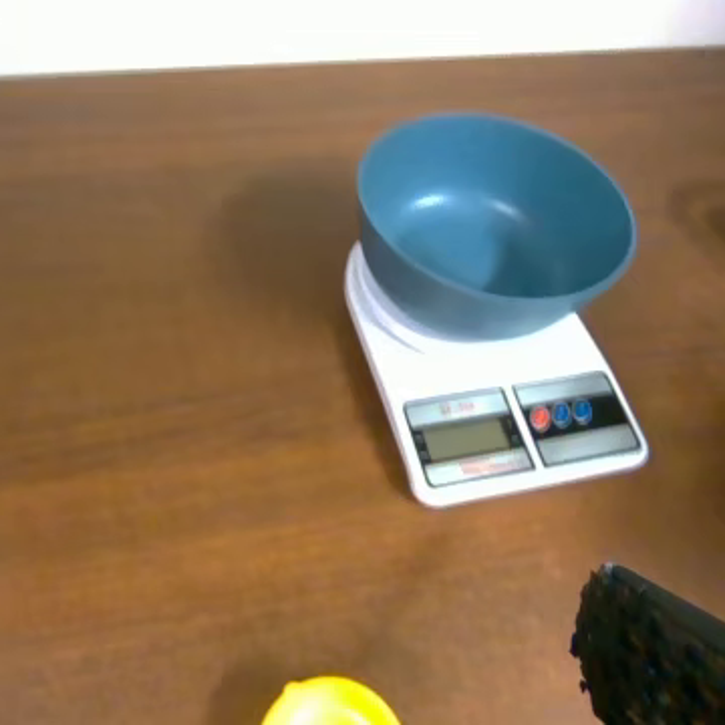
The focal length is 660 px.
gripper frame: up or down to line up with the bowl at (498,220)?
down
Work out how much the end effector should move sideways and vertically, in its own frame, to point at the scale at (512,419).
right: 13.7 cm, down: 13.3 cm
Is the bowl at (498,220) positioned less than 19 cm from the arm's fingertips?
nope
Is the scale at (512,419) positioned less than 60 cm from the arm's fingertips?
yep
